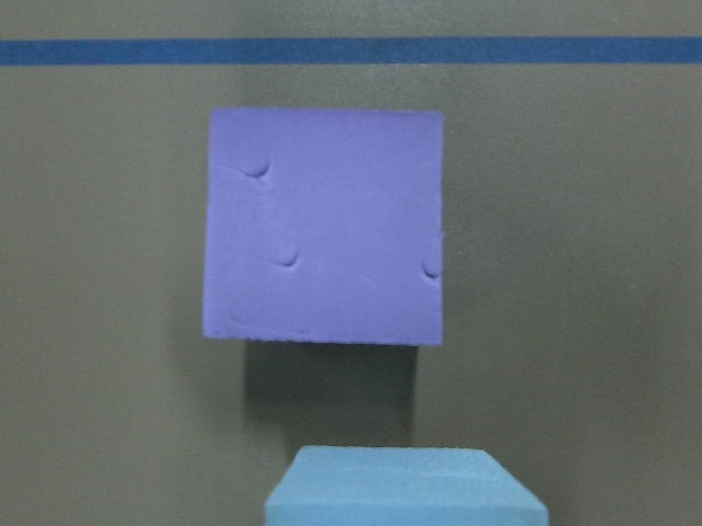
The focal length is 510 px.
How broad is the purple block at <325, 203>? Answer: ~6.0 centimetres
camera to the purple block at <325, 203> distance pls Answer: ~13.0 centimetres
